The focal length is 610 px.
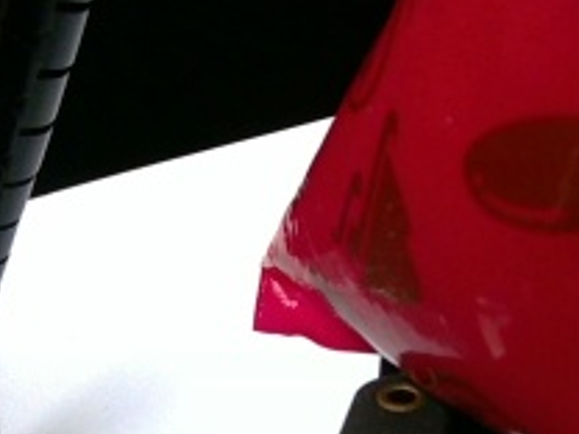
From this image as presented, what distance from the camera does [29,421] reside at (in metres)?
0.244

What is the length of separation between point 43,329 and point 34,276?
0.046 m

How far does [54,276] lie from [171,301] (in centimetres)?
7.2

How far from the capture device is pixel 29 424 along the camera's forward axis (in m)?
0.243

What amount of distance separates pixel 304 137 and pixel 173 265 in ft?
0.478

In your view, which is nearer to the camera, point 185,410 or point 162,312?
point 185,410

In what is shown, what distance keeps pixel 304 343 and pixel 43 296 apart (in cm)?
13.8

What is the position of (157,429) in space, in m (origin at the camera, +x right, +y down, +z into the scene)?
(-0.047, 0.077, 0.227)

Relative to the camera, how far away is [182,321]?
0.278 metres

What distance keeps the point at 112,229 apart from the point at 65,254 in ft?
0.089

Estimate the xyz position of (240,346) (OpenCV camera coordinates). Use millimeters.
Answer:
(-19, 54, 256)

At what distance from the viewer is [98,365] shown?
0.264 meters

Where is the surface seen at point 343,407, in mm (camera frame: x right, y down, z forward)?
(20, 69, 216)

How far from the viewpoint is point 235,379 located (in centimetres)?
24.0

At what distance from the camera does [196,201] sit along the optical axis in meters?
0.369

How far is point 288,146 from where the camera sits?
16.20 inches

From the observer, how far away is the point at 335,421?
0.696 feet

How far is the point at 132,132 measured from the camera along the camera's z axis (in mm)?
796

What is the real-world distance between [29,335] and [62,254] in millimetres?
64

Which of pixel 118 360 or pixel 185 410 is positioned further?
pixel 118 360
